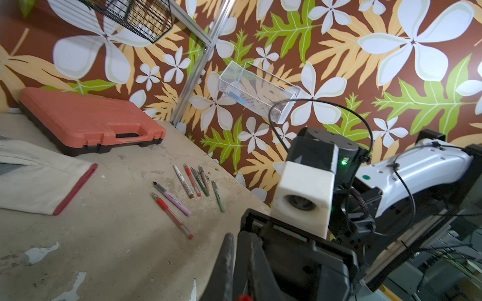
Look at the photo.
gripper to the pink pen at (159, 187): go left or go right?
Left.
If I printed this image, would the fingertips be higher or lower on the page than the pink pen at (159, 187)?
Lower.
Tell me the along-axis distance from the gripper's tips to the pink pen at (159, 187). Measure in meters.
0.270 m.
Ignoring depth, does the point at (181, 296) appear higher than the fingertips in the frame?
No.
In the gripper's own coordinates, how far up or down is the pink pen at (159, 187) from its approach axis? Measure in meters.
0.181 m down.
